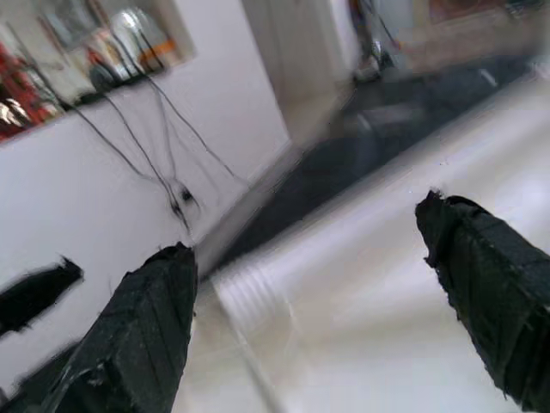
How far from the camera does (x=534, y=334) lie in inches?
2.44

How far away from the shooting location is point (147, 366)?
70mm

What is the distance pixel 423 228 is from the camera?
0.10 metres

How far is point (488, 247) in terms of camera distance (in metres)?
0.07

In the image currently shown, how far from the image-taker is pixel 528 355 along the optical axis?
0.212ft

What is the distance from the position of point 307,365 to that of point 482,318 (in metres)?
0.13

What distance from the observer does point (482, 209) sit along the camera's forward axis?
0.283 feet

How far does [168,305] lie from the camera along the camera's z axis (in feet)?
0.27

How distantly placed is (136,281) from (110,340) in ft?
0.06

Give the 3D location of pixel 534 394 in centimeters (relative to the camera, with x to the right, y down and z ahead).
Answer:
(5.0, 3.6, 6.6)

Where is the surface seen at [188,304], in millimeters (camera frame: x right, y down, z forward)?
(-23, 27, 94)

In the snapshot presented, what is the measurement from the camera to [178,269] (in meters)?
0.09

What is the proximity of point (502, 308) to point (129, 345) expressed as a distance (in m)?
0.07

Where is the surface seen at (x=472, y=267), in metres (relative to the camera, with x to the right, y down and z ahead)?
(0.045, 0.014, 0.078)

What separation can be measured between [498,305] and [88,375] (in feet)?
0.26

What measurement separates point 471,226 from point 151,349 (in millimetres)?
76

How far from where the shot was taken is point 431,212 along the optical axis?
9.7cm
